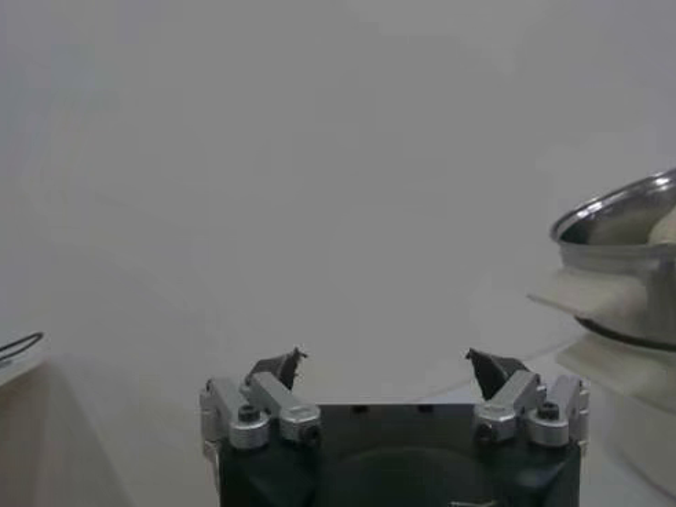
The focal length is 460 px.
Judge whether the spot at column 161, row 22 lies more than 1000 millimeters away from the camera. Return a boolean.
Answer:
false
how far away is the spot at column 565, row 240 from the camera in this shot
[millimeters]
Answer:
about 398 millimeters
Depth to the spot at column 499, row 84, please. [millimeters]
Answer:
about 621 millimeters
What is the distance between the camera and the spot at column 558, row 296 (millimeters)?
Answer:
about 331 millimeters
